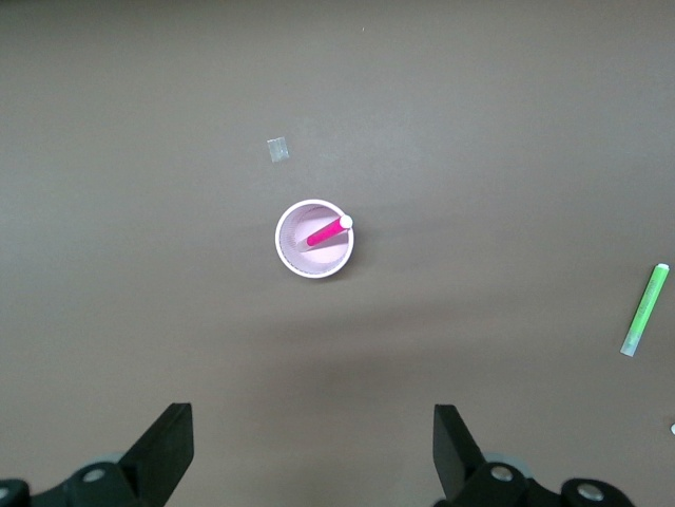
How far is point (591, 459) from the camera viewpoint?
0.578 meters

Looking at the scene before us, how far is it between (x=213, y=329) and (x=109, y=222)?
0.211 m

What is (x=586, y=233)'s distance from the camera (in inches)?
21.57

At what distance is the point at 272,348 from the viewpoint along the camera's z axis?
0.582 metres

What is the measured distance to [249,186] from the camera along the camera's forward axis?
0.562 meters

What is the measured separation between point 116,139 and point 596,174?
0.654 m

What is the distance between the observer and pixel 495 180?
546 mm

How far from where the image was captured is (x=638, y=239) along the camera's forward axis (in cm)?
54.5

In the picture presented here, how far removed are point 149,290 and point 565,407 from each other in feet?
2.014

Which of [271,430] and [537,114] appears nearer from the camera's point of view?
[537,114]

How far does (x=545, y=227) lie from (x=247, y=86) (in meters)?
0.446

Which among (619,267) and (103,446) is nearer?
(619,267)

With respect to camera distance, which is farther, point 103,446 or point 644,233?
point 103,446

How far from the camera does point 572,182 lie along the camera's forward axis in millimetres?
542

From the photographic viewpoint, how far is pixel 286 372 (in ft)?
1.919

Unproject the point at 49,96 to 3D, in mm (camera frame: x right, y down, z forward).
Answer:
(-404, -224, 561)

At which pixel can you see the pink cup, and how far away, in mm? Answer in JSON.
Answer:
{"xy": [314, 239], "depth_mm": 508}

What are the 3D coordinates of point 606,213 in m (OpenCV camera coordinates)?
(0.357, -0.059, 0.544)
